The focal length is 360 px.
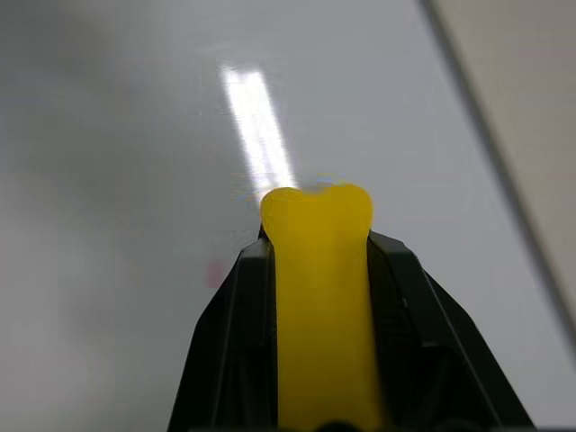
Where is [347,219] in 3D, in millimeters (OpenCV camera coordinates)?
(17, 1, 92)

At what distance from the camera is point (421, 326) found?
64mm

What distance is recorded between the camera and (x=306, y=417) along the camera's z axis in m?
0.073

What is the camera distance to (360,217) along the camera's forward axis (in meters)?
0.093

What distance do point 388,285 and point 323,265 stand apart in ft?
0.062

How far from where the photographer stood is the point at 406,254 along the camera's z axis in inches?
3.00

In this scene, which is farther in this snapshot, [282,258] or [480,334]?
[282,258]

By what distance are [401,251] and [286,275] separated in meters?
0.027

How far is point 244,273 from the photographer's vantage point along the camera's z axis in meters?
0.074

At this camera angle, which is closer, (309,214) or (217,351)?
(217,351)

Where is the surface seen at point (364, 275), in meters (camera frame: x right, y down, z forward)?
(0.020, 0.014, 0.085)

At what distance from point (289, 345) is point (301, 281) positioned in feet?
0.050

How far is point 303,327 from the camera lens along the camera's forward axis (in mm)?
81

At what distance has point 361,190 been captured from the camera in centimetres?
9.8

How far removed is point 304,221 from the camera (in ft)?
0.299

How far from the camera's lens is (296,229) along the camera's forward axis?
90 millimetres

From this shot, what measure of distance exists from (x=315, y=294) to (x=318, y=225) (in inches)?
0.69

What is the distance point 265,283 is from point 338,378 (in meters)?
0.026

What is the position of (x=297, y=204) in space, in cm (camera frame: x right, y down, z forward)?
(0.4, -0.3, 9.4)

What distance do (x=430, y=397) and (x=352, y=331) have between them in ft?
0.070

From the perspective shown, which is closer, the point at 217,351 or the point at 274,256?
the point at 217,351
